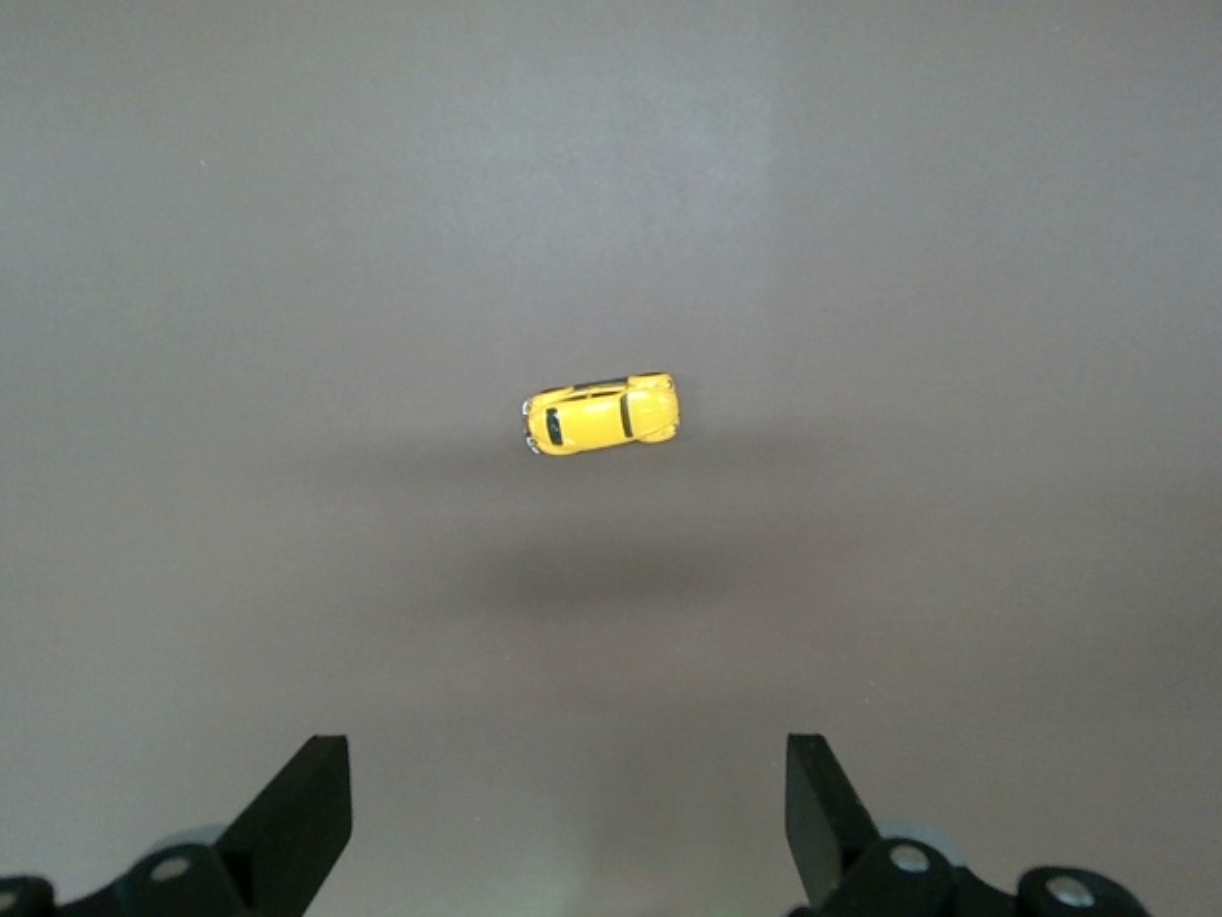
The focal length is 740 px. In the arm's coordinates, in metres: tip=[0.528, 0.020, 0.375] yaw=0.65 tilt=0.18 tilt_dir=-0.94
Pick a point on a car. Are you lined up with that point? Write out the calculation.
Car: at (600, 415)
Going straight down, the gripper lands at: (602, 419)
Error right in the picture ~ -0.002 m
Error up in the picture ~ 0.003 m
Picture right, in the arm's axes = (cos(yaw), sin(yaw)) = (cos(0.65), sin(0.65)) = (0.796, 0.605)
Picture up, in the arm's axes = (-sin(yaw), cos(yaw)) = (-0.605, 0.796)
Move = error right * picture right + error up * picture up = -0.002 * (0.796, 0.605) + 0.003 * (-0.605, 0.796) = (-0.003, 0.001) m
Goal = tip + move = (0.528, 0.020) + (-0.003, 0.001) = (0.525, 0.021) m
Distance to move = sqrt((-0.003)**2 + 0.001**2) = 0.003 m
Lined up (within 0.02 m)? 0.003 < 0.02, so yes
